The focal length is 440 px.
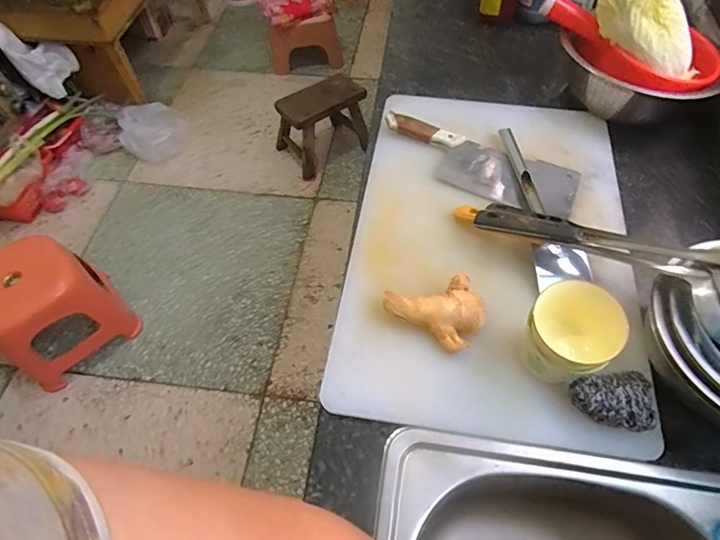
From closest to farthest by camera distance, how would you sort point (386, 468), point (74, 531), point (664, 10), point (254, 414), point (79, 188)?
point (74, 531) < point (386, 468) < point (664, 10) < point (254, 414) < point (79, 188)

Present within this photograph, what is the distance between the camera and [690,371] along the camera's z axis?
42.5 centimetres

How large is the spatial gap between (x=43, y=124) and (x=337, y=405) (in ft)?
5.982

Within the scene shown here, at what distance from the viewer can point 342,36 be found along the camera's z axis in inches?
88.40

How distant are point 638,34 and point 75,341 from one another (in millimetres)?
1483

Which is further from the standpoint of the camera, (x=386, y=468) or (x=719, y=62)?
(x=719, y=62)

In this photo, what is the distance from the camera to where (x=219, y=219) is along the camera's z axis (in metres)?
1.633

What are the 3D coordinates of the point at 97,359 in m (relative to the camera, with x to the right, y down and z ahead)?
(-0.783, 0.267, 1.368)

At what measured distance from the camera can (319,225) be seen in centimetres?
161.6

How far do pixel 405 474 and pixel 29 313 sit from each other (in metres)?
1.147

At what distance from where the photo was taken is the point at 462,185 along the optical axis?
0.628 metres

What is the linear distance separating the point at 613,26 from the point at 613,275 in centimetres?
37.5

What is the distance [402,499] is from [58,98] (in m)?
1.992

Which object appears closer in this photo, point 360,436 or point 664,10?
point 360,436

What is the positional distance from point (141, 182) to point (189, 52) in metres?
0.904

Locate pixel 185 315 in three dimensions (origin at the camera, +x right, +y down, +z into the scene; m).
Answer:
(-0.556, 0.146, 1.454)

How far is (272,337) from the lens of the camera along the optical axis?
1.384m

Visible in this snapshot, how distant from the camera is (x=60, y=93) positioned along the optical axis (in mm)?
1760

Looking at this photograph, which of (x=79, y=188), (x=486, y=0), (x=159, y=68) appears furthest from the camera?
(x=159, y=68)

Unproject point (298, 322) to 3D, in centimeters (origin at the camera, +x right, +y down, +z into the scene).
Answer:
(-19.4, 16.7, 143.0)

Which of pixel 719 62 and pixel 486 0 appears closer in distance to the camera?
pixel 719 62

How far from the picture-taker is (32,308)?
1.171m

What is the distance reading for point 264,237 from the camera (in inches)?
63.21
